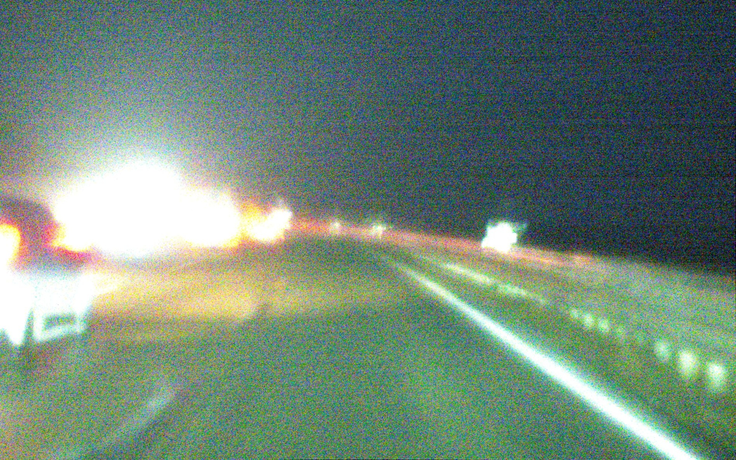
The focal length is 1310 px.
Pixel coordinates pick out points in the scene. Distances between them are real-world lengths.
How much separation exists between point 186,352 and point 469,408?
5364 millimetres

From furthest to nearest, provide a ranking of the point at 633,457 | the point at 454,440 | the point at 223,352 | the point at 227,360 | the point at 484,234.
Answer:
the point at 484,234 → the point at 223,352 → the point at 227,360 → the point at 454,440 → the point at 633,457

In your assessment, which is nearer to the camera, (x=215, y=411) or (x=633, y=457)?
(x=633, y=457)

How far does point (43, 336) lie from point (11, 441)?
145 inches

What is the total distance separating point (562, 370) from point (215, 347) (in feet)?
14.4

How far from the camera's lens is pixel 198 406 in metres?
10.8

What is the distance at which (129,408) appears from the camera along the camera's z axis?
10690mm

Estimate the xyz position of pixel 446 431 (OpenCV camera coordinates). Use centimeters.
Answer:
(60, 151, 970)

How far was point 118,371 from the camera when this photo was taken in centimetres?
1307

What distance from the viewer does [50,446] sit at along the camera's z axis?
8.92 m

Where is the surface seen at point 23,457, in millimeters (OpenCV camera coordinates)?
(-2244, 1515, 8621)

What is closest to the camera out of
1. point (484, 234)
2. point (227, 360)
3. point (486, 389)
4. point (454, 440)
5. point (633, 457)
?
point (633, 457)

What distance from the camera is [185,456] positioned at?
842 cm

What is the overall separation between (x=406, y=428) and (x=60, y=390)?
3576mm

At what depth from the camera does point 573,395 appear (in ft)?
38.5

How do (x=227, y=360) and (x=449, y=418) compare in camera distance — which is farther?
(x=227, y=360)

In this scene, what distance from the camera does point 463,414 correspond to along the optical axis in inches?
411

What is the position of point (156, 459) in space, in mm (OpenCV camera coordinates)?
(-1297, 1444, 8151)

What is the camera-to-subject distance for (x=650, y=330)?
44.5 feet

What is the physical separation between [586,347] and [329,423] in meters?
7.28

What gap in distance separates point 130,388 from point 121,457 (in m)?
3.66

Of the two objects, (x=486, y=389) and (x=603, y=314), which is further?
(x=603, y=314)

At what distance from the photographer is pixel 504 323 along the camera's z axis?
19.5 metres
